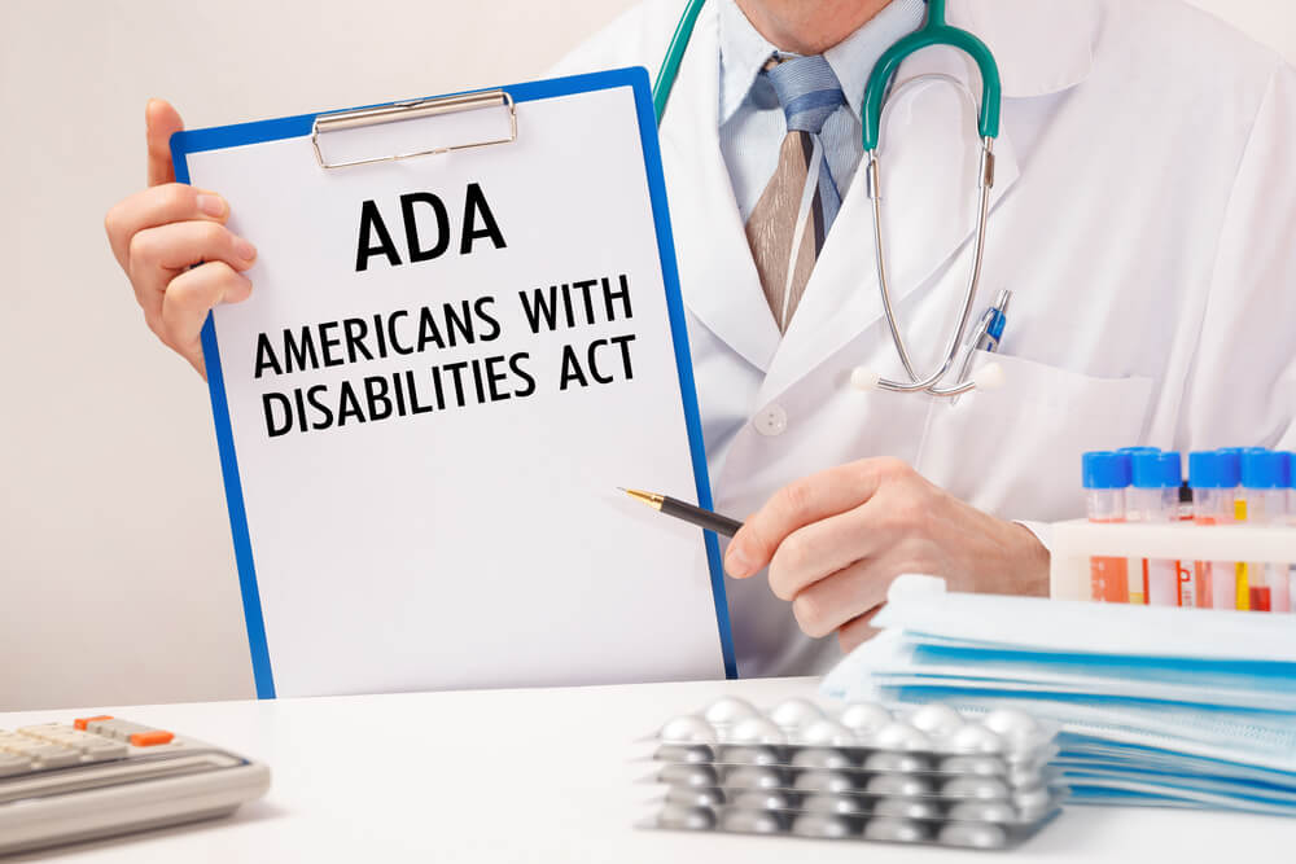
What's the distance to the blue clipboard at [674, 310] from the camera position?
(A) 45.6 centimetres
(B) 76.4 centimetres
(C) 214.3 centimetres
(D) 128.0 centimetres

B

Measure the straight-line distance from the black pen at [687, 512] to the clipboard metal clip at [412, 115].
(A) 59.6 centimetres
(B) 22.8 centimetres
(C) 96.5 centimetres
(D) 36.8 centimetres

B

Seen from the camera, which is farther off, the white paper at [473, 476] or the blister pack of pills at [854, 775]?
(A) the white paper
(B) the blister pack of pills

A

